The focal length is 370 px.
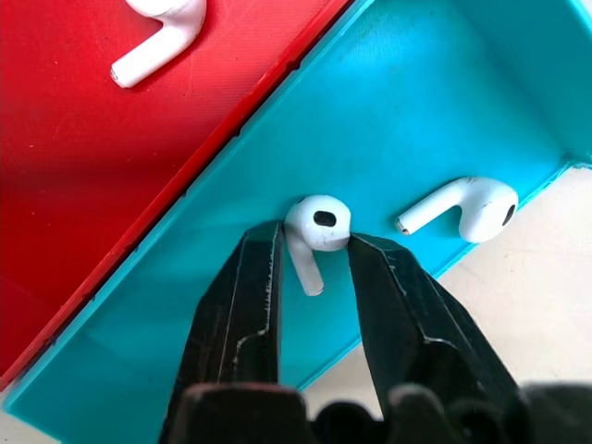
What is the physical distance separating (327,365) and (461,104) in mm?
86

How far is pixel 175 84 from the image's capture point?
0.302 feet

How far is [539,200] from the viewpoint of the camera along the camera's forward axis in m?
0.10

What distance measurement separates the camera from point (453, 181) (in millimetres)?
99

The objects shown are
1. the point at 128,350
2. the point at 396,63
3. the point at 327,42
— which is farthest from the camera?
the point at 128,350

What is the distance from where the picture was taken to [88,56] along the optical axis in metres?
0.09

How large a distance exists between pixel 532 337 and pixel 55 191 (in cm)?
15.5

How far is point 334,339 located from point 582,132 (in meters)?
0.09

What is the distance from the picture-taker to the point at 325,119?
9.5cm

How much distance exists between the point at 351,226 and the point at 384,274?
33mm

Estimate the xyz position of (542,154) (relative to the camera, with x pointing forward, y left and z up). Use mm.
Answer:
(98, -69, 18)

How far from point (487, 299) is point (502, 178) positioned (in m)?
0.04

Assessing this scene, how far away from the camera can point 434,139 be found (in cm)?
9.7

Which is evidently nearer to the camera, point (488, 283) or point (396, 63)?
point (396, 63)

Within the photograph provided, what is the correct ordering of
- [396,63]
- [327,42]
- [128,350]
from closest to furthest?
[327,42] < [396,63] < [128,350]

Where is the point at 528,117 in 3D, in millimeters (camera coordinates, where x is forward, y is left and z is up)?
(95, -62, 27)

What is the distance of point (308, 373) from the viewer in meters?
0.12

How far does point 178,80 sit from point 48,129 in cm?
3.7

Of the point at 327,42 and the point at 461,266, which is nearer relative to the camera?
the point at 327,42

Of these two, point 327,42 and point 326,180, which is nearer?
point 327,42

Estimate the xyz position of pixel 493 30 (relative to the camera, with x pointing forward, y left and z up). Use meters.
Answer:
(0.084, -0.047, 0.045)

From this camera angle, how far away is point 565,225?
0.352 feet

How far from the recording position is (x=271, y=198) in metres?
0.10
